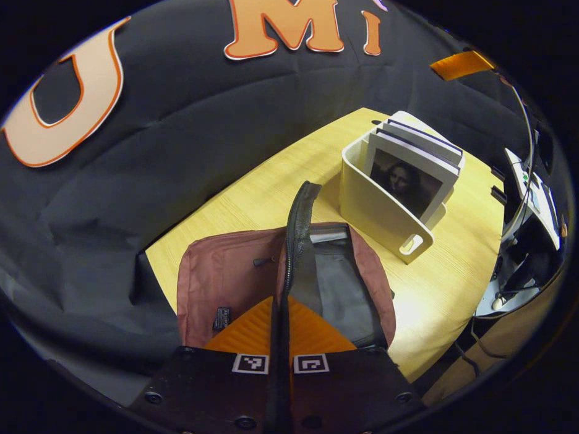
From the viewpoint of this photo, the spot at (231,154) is 459 mm away.
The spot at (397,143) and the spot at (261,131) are 345 mm apart.
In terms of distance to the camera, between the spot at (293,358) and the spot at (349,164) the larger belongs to the spot at (349,164).
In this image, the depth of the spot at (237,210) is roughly 522 mm.
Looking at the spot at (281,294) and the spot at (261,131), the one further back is the spot at (261,131).
